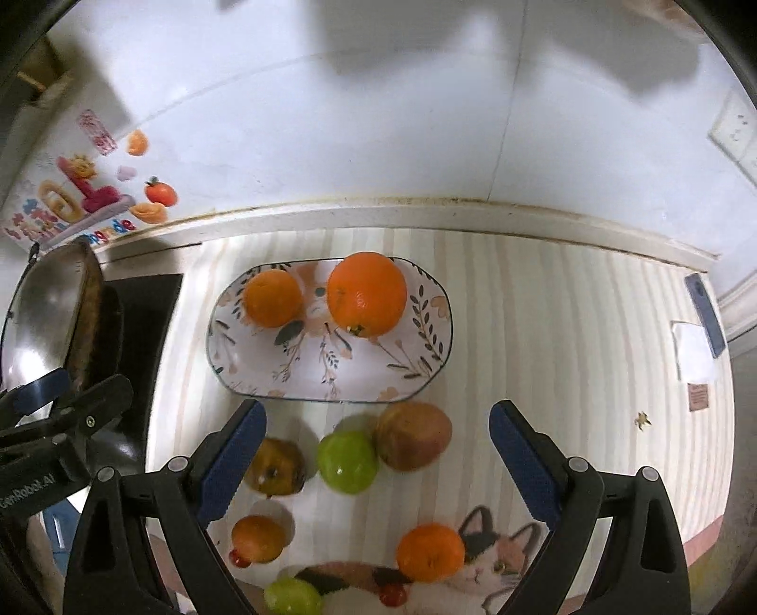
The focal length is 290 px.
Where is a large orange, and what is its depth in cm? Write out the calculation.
Location: (366, 289)
Edge pixels: (367, 251), (367, 337)
Size in the image = 337 − 251 = 86 px
Physical size ≈ 7.9 cm
Depth = focal length × physical size ÷ size in the image = 290 × 7.9 ÷ 86 = 26.6 cm
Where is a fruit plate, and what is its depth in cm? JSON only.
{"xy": [308, 359], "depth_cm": 31.0}
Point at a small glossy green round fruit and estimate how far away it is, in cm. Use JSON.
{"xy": [348, 462], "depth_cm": 22.9}
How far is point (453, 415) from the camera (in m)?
0.28
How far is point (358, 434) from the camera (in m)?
0.25
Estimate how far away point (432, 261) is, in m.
0.35
